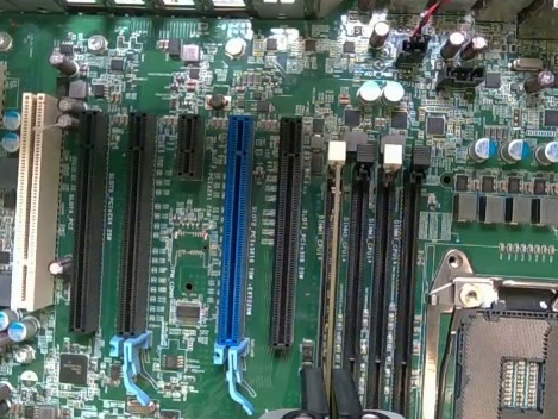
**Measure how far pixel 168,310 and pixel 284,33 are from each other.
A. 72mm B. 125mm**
B

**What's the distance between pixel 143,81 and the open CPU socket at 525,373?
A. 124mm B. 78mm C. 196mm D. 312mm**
C

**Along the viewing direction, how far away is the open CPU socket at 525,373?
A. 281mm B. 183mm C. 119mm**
B

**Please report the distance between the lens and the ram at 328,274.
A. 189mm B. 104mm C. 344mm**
A

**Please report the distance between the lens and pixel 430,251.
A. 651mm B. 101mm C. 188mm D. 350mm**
C

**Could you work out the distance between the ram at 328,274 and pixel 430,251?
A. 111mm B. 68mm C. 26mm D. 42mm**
D

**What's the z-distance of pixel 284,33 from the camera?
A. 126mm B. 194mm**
B

